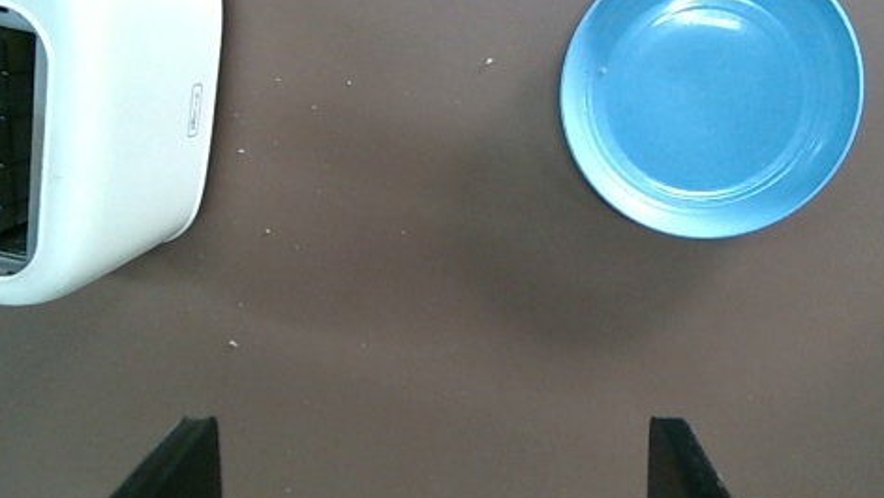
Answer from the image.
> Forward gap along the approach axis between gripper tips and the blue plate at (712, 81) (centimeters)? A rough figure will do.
Approximately 35 centimeters
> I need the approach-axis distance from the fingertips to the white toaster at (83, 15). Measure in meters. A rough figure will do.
Approximately 0.22 meters
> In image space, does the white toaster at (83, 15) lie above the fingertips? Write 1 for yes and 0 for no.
1
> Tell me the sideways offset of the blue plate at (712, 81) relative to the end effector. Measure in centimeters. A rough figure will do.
17 centimeters to the right
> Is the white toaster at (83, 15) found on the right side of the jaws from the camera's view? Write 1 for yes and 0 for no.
0
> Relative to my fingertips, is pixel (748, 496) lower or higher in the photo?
Lower
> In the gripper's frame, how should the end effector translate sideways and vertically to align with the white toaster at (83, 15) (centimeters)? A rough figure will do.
20 centimeters to the left, then 12 centimeters up
